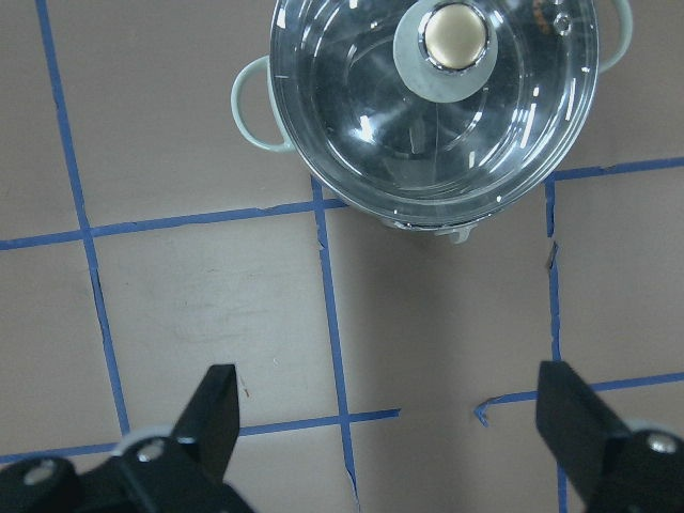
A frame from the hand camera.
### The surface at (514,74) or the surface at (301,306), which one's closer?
Going with the surface at (514,74).

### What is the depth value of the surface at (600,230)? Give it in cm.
Depth: 52.9 centimeters.

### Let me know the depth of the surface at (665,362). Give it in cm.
I'd estimate 55.6 centimeters.

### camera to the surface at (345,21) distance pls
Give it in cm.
The depth is 41.3 centimeters.

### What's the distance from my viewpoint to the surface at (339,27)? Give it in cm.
Estimated at 41.1 centimeters.

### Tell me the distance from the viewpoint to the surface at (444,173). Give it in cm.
Its depth is about 44.8 centimeters.

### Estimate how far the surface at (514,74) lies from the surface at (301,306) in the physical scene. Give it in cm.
Somewhere around 30.3 centimeters.

